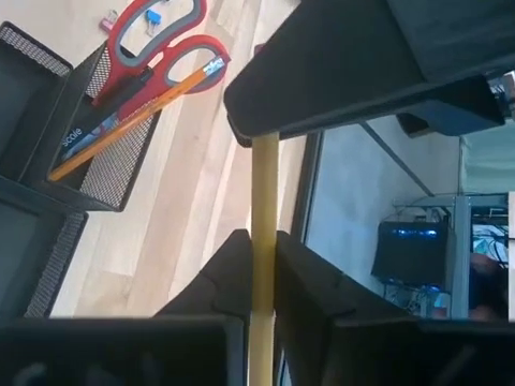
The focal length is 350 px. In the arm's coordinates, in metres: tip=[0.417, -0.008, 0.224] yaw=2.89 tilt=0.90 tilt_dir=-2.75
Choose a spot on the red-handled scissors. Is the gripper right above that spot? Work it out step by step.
Red-handled scissors: pixel (128, 68)
Going straight down, the gripper lands at: (22, 241)
Offset right in the image ≈ 0.025 m
Offset up in the image ≈ 0.115 m
Image right, in the arm's axes = (cos(yaw), sin(yaw)) = (cos(2.89), sin(2.89)) = (-0.969, 0.249)
Image up, in the arm's axes = (-sin(yaw), cos(yaw)) = (-0.249, -0.969)
Move = offset right · image right + offset up · image up = 0.025 · (-0.969, 0.249) + 0.115 · (-0.249, -0.969) = (-0.053, -0.105) m
Target = tip + move = (0.417, -0.008) + (-0.053, -0.105) = (0.364, -0.113) m
Length of the move = √((-0.053)² + (-0.105)²) = 0.118 m
Lined up (within 0.02 m)? 0.118 ≥ 0.02, so no
